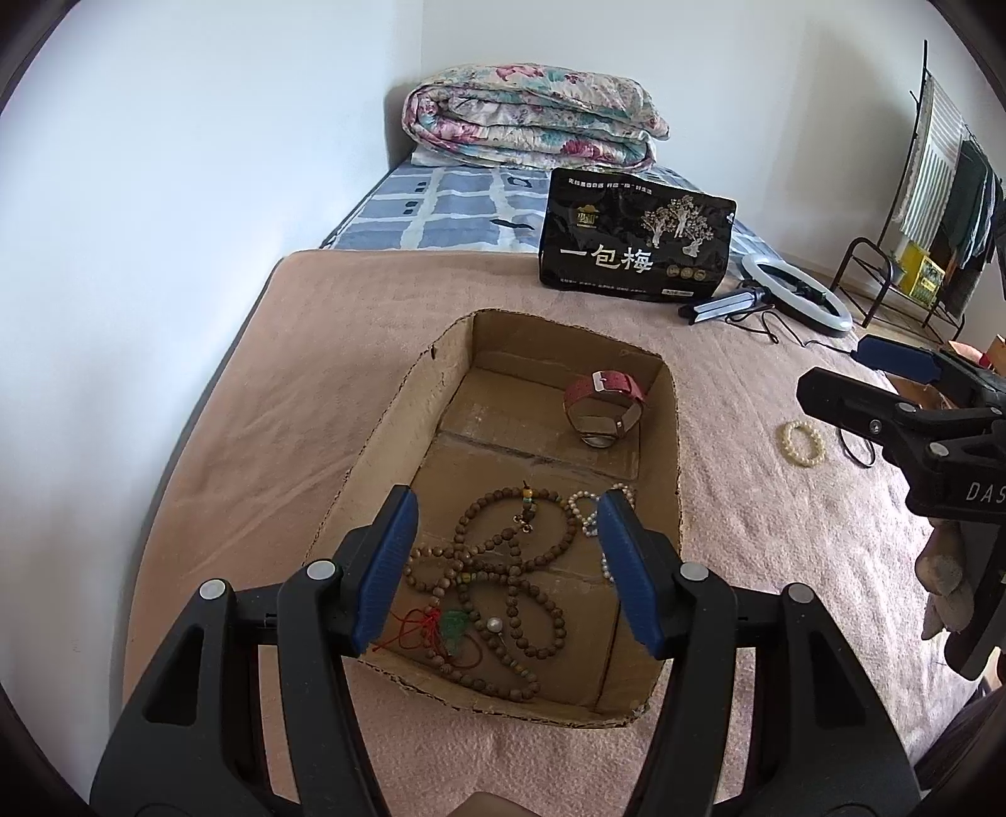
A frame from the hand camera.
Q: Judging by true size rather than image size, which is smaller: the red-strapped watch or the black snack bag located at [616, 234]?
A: The red-strapped watch.
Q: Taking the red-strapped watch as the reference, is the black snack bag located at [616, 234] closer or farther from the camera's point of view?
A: Farther.
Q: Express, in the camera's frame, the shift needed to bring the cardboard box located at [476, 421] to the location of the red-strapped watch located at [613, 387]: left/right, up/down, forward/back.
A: Right: 3.7 inches / up: 1.0 inches / back: 1.7 inches.
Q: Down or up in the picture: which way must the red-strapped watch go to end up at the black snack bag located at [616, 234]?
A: Up.
